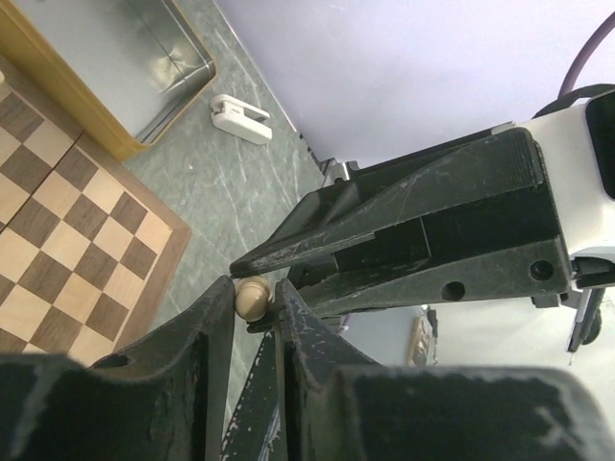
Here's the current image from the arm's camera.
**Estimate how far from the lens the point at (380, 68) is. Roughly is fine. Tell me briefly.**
68 cm or so.

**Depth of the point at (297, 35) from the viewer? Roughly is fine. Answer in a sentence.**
It's 67 cm away.

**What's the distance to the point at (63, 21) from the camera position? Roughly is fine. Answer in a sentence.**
I'd estimate 38 cm.

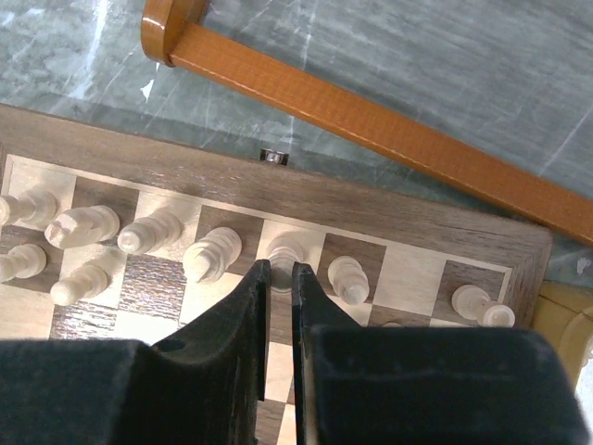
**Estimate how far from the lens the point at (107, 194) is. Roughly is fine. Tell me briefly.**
19 cm or so.

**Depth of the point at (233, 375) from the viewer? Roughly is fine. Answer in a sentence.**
It's 7 cm away.

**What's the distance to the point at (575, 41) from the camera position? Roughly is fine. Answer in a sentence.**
I'd estimate 21 cm.

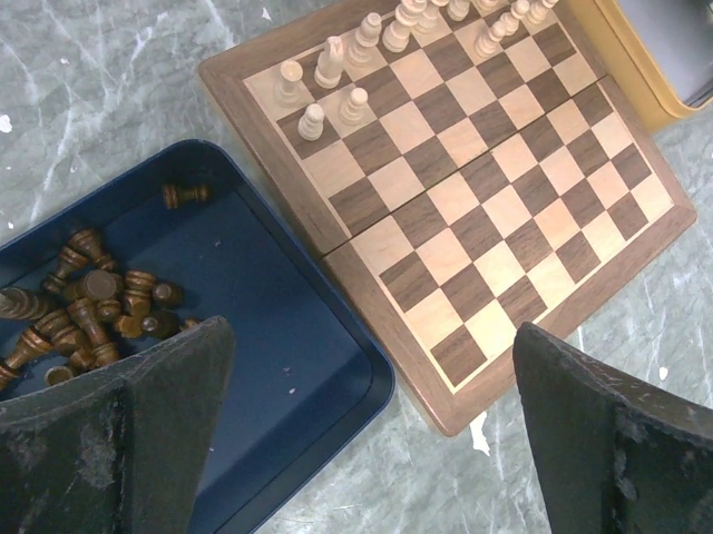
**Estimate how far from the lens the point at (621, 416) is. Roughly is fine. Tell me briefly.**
8 cm or so.

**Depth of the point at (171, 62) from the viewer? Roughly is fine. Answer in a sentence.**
It's 33 cm away.

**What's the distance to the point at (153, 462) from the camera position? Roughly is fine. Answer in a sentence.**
I'd estimate 10 cm.

